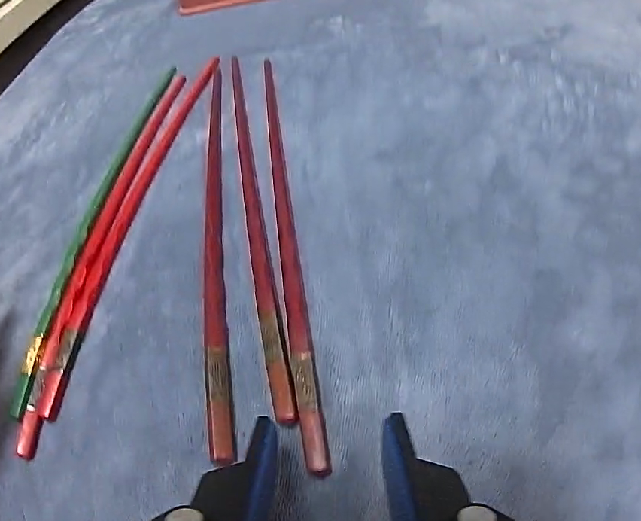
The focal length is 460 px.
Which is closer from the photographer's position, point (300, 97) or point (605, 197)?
point (605, 197)

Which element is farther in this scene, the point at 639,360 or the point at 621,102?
the point at 621,102

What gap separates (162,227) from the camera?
0.673 feet

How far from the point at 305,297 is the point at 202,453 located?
6.6 centimetres

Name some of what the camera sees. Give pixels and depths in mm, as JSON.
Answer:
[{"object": "thin green chopstick", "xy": [76, 247], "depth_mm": 208}, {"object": "fuzzy blue-grey table mat", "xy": [554, 232], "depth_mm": 164}]

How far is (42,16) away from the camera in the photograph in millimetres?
496

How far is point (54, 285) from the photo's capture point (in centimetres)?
19.6

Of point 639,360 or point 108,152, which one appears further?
point 108,152

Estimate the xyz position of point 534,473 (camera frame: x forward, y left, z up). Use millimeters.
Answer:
(116, -63, -61)

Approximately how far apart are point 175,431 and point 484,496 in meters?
0.102

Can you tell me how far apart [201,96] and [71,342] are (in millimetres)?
165

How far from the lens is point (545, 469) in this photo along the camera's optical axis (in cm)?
11.6

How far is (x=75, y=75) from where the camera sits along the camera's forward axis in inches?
13.73

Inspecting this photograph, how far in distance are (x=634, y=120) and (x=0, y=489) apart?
346 millimetres

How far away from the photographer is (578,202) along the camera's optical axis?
6.72 inches

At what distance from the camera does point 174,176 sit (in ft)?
0.739

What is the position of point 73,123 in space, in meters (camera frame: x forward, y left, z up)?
(0.292, 0.176, 0.102)

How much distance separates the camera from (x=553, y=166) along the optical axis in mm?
185
